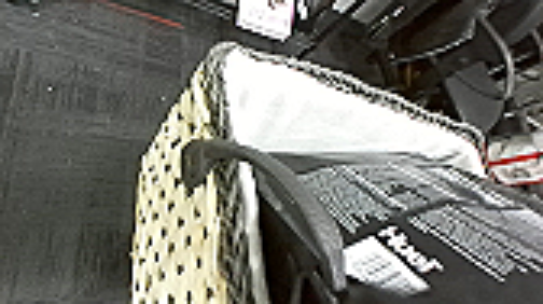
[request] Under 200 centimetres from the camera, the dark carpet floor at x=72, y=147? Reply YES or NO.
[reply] YES
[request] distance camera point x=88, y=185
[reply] The depth is 76.0 centimetres.
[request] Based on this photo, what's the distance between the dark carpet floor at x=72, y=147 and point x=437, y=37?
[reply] It comes to 123.4 centimetres.
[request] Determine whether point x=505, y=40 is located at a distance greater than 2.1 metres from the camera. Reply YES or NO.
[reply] NO
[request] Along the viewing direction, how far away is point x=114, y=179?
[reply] About 79.7 centimetres from the camera.
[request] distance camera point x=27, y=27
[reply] 78.4 centimetres.
